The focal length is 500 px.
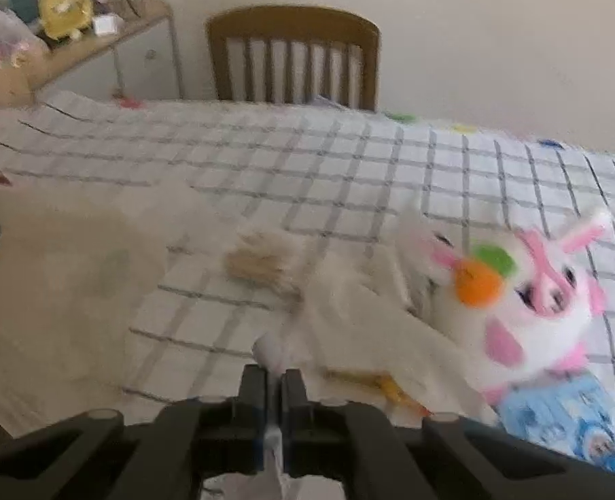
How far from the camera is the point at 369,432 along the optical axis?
86mm

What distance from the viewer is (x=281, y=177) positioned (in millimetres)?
497

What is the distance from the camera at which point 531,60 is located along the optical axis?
3.692ft

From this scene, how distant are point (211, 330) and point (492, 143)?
1.299 feet

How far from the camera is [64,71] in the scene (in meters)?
0.835

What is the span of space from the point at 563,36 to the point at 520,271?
3.665ft

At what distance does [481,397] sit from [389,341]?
0.195ft

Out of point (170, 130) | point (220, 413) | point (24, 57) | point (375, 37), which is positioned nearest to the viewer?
point (220, 413)

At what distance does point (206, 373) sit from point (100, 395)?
6.9 cm

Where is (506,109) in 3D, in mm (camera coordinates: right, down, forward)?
(521, -364, 1217)

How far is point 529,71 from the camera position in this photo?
1.143 m

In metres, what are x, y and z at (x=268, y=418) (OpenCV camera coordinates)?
(-0.008, 0.036, 0.105)

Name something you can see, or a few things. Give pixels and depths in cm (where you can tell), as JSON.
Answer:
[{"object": "small white paper packet", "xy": [268, 450]}, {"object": "white bunny plush", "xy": [537, 307], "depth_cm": 24.3}]

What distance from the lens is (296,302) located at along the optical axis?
35.7 centimetres

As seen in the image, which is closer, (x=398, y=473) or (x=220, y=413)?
(x=398, y=473)

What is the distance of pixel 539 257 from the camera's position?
0.250 meters

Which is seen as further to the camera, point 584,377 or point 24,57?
point 24,57

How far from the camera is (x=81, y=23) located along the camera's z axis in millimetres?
1042
